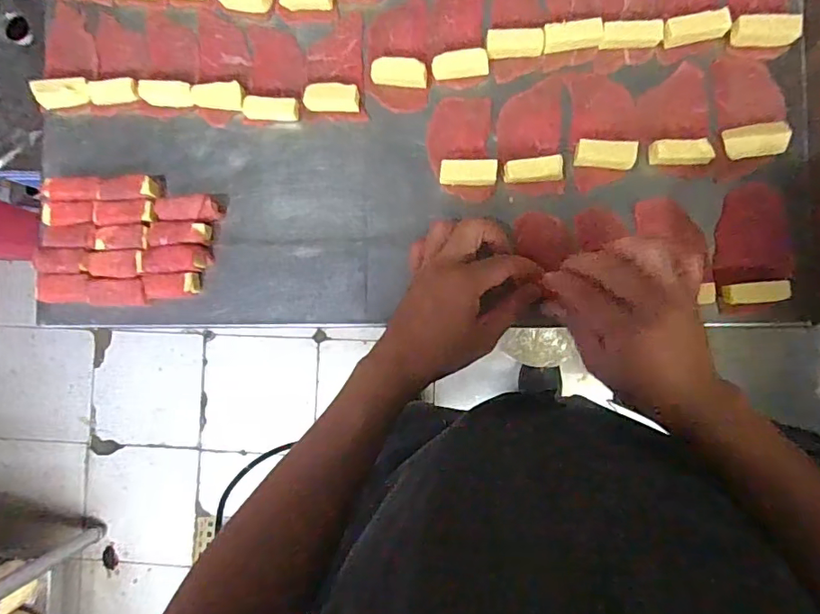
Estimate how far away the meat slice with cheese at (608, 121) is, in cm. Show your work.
Edges: (603, 74), (603, 184)
Physical size ≈ 9.4 cm
Size in pixels = 184 − 74 = 110 px
Focal length ≈ 520 px
Depth = focal length × physical size / size in pixels = 520 × 9.4 / 110 = 44.4 cm
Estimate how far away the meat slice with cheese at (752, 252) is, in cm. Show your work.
Edges: (748, 182), (756, 306)
Physical size ≈ 10.1 cm
Size in pixels = √((756 − 748)² + (306 − 182)²) = 124 px
Depth = focal length × physical size / size in pixels = 520 × 10.1 / 124 = 42.4 cm
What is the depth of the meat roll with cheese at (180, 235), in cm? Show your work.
Edges: (147, 234), (214, 234)
Physical size ≈ 6.0 cm
Size in pixels = 214 − 147 = 67 px
Depth = focal length × physical size / size in pixels = 520 × 6.0 / 67 = 46.6 cm
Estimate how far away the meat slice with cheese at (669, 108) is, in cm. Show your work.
Edges: (683, 61), (683, 139)
Physical size ≈ 6.5 cm
Size in pixels = 139 − 61 = 78 px
Depth = focal length × physical size / size in pixels = 520 × 6.5 / 78 = 43.3 cm
